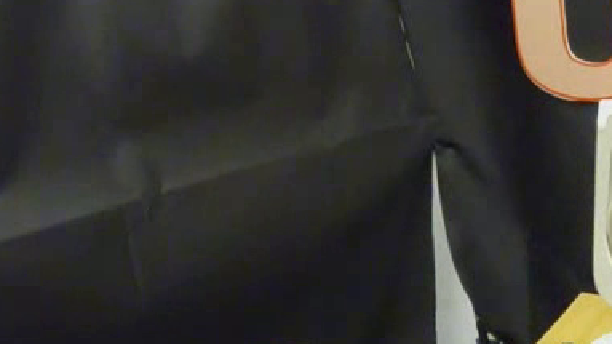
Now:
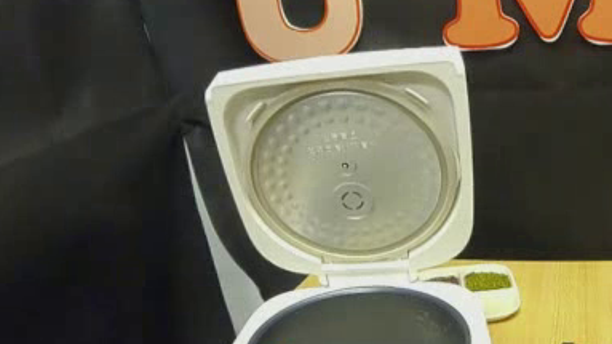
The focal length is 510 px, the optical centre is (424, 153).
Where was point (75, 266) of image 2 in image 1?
[313, 276]
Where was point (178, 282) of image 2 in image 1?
[398, 305]
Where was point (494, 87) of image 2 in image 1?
out of view
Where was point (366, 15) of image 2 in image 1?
out of view
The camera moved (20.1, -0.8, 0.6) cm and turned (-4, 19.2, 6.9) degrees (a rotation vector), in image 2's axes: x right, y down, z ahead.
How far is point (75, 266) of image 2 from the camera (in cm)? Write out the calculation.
Same point in image 1: (313, 276)
Lens distortion: too large to triangulate
Estimated depth ≈ 77.1 cm
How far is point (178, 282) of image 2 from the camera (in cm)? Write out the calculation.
Same point in image 1: (398, 305)
Lens distortion: too large to triangulate
Estimated depth ≈ 106.0 cm
